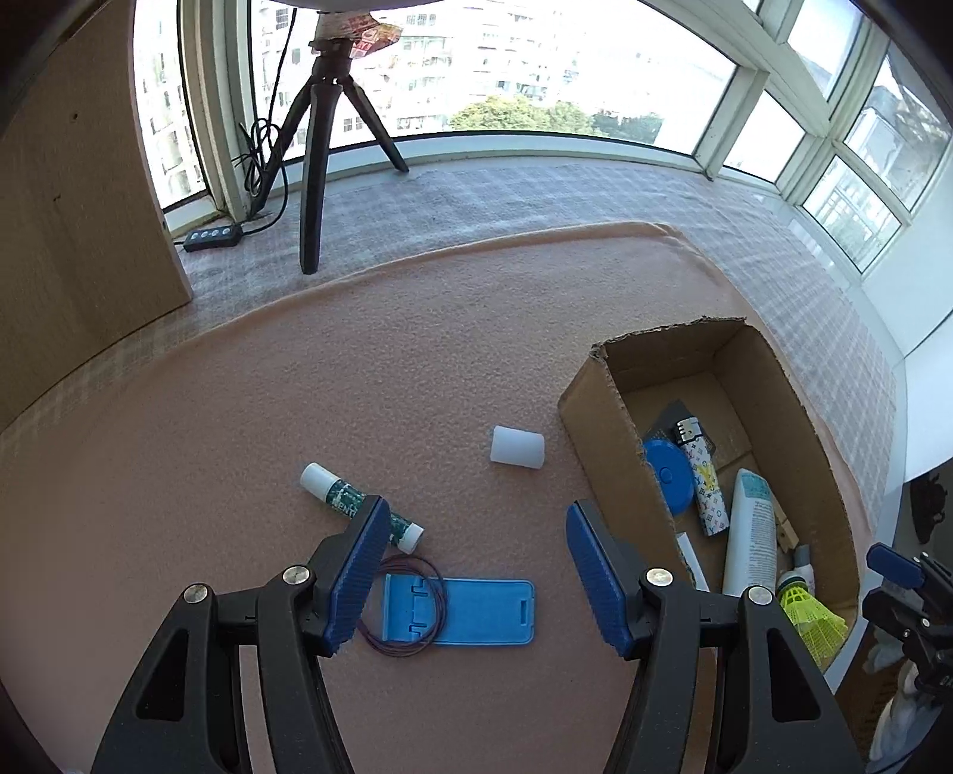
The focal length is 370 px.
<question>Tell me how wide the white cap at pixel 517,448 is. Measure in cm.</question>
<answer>2.2 centimeters</answer>
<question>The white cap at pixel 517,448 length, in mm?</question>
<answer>32 millimeters</answer>
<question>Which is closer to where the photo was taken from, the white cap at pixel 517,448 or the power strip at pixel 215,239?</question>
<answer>the white cap</answer>
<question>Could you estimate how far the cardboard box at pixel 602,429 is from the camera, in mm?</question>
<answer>192 millimeters</answer>
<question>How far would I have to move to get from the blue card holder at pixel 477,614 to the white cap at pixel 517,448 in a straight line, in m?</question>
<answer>0.099 meters</answer>
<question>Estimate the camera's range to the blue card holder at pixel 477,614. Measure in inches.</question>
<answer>6.8 inches</answer>
